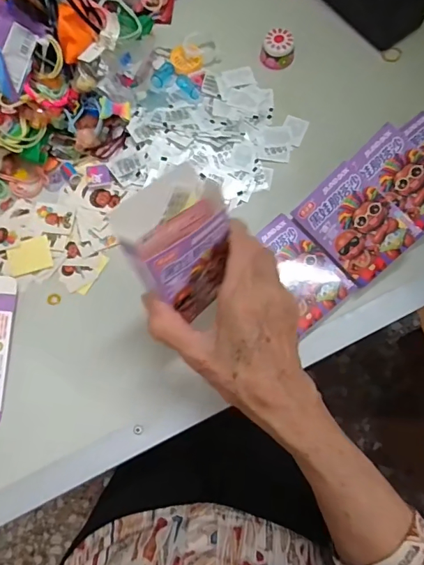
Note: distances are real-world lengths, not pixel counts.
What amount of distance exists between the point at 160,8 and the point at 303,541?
0.557 meters

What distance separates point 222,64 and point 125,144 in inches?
5.61

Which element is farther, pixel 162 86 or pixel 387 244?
pixel 162 86

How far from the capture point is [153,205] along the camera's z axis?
0.271 meters

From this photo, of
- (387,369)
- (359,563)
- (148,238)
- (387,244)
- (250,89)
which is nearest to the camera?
(148,238)

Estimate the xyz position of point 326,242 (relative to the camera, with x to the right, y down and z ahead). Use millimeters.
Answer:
(100, -35, 383)

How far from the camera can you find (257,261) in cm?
29.3

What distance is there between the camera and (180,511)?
0.415 m

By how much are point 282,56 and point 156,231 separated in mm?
279

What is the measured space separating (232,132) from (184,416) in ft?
0.882

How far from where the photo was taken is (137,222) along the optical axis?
0.270 meters

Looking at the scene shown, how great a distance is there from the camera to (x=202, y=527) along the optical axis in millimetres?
384

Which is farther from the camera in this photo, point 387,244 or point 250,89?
point 250,89

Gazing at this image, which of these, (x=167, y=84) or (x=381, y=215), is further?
(x=167, y=84)

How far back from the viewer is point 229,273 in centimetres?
28.3

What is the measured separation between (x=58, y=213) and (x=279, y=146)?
22.6 cm

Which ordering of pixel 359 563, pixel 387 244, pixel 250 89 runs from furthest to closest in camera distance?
1. pixel 250 89
2. pixel 387 244
3. pixel 359 563

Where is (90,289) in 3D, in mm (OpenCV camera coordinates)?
(-112, 7, 401)

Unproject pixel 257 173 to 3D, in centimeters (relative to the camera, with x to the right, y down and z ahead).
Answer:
(4.5, -10.7, 42.8)

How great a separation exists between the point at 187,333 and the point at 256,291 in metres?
0.055

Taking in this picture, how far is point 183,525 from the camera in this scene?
0.394m

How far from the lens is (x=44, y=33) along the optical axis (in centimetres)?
40.0

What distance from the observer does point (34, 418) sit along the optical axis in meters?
0.389
